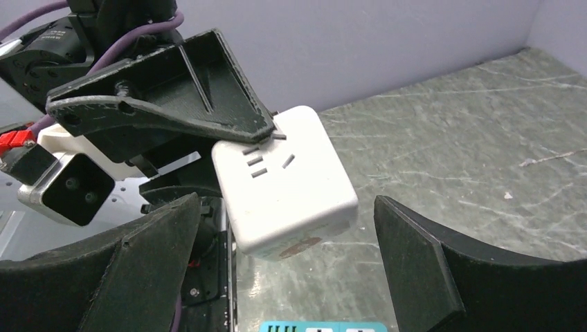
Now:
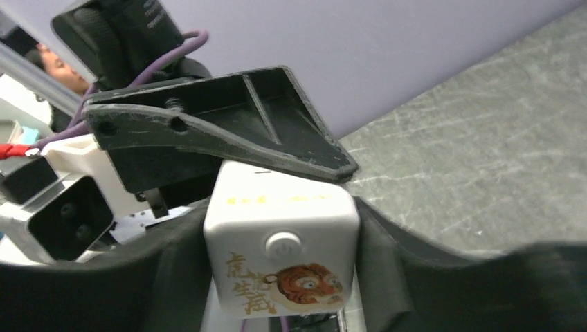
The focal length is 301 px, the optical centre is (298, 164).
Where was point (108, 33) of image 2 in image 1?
moved
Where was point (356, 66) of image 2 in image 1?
[285, 67]
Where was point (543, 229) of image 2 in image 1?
hidden
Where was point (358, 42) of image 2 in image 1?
[292, 45]
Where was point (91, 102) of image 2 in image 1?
moved
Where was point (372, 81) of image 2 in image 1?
[295, 84]
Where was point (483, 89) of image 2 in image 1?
[382, 115]
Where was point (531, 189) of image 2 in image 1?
[404, 198]
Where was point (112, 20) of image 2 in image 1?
moved
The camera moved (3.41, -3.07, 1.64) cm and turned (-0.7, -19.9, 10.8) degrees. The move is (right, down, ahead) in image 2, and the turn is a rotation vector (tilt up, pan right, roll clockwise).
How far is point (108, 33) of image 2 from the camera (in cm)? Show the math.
Same point in image 1: it moved, so can't triangulate
Depth by eye ≈ 18.8 cm
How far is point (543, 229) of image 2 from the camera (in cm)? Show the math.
Same point in image 1: hidden, so can't triangulate
Depth by eye ≈ 35.2 cm
